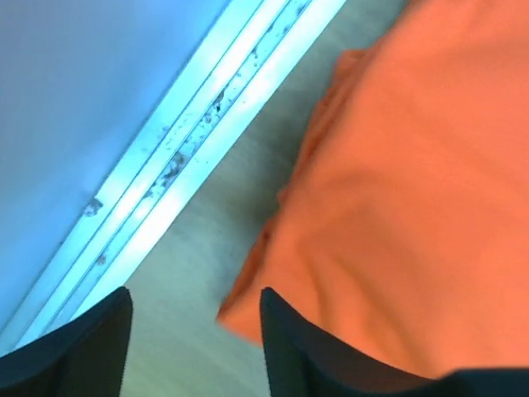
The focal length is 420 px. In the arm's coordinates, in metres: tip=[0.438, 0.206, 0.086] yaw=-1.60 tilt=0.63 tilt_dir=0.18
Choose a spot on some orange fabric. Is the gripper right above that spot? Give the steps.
Orange fabric: pixel (405, 241)
Where the gripper would land: (222, 239)
Gap right in the image ≈ 0.085 m
Gap up in the image ≈ 0.007 m
Image right, in the arm's axes = (cos(yaw), sin(yaw)) = (cos(-1.60), sin(-1.60)) = (-0.029, -1.000)
Image up, in the arm's axes = (-sin(yaw), cos(yaw)) = (1.000, -0.029)
Move = gap right * image right + gap up * image up = 0.085 * (-0.029, -1.000) + 0.007 * (1.000, -0.029) = (0.005, -0.085) m
Target = tip + move = (0.438, 0.206) + (0.005, -0.085) = (0.443, 0.121) m
Length of the move = sqrt(0.005^2 + (-0.085)^2) = 0.085 m
Lined up (within 0.02 m)? 0.085 >= 0.02, so no
